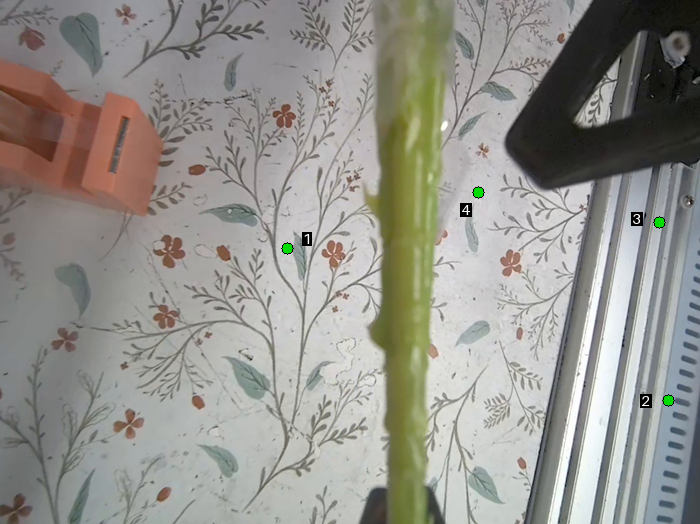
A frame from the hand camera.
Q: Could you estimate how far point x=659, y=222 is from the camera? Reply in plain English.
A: Its depth is about 32.5cm.
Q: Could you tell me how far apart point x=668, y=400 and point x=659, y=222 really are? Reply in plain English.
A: It comes to 14.0cm.
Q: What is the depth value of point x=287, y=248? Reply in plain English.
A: 27.5cm or so.
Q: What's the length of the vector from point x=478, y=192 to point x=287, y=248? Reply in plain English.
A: Approximately 13.9cm.
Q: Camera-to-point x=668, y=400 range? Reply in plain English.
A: Depth: 31.2cm.
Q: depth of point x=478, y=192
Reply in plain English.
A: It's roughly 29.9cm from the lens.
